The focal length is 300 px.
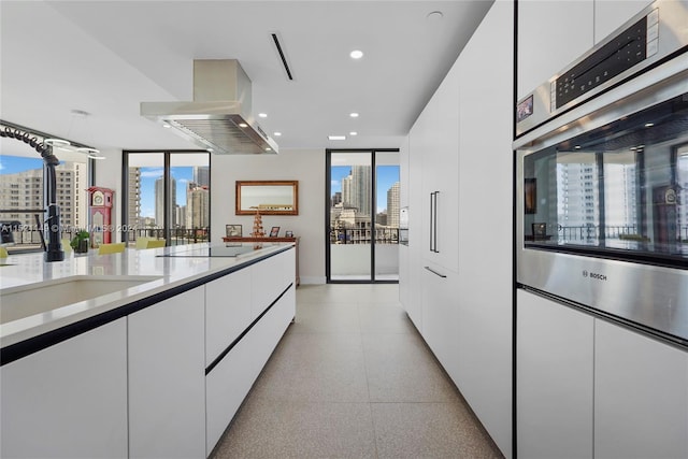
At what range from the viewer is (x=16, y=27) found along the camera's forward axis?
2.41 meters

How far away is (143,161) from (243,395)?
21.8 ft

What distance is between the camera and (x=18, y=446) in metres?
0.58

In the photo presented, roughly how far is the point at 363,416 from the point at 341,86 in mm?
2965

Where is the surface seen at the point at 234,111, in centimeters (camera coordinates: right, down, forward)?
(-89, -97, 247)

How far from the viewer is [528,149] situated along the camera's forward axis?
4.07 ft

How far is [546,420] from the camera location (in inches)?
45.0

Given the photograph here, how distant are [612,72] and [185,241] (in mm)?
7215

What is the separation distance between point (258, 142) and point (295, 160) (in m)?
3.03

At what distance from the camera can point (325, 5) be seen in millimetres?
2006

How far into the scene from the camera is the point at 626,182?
85 cm

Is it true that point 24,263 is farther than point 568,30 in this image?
Yes

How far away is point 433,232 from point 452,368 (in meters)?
1.00

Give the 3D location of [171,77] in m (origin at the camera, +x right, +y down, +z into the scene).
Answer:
(-1.71, -1.50, 2.99)

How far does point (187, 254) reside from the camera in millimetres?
2117

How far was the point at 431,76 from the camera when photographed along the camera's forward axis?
115 inches

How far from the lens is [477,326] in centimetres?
167

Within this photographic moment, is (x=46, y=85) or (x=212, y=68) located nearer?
(x=212, y=68)

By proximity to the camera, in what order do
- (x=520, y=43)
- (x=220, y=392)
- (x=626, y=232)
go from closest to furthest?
(x=626, y=232), (x=520, y=43), (x=220, y=392)

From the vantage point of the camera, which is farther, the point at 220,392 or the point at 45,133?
the point at 45,133

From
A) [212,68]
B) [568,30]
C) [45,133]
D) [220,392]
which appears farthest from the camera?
[45,133]

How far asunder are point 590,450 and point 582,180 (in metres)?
0.86

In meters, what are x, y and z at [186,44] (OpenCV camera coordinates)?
(-1.27, -1.50, 2.44)
